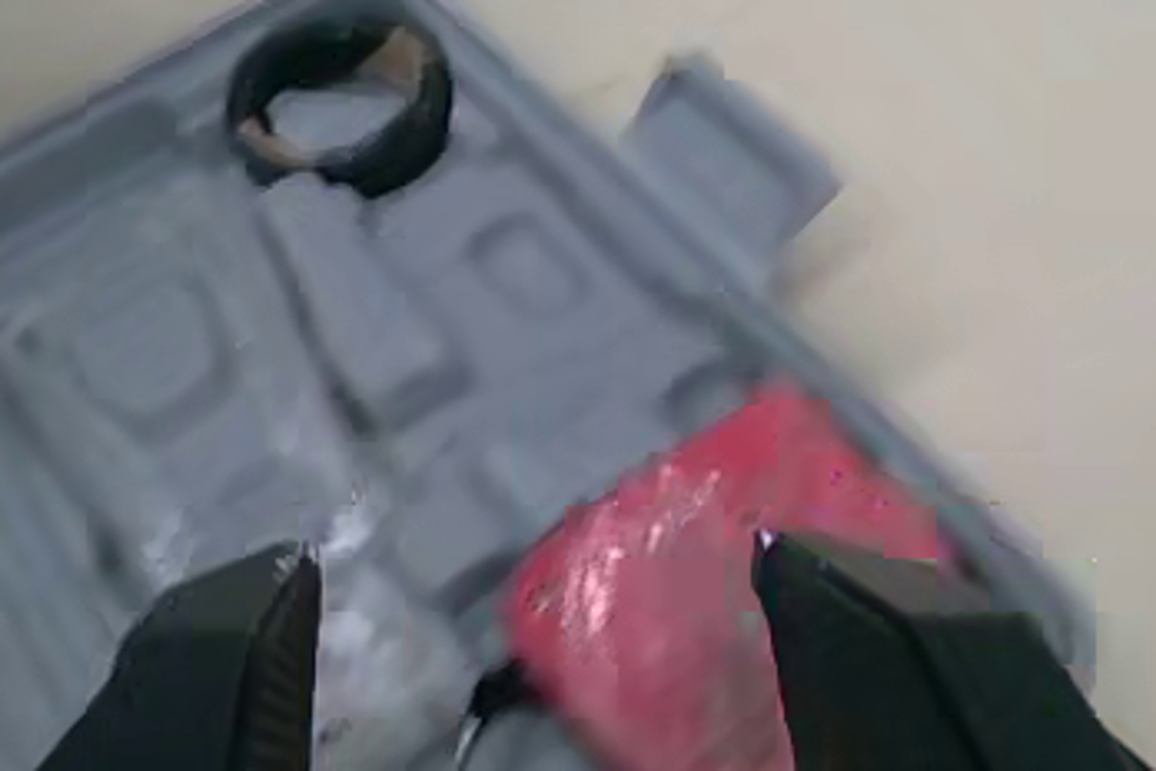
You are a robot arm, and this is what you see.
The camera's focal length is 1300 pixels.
[request] the black tape roll how wide
Roughly is fine.
[reply] Around 45 mm across.
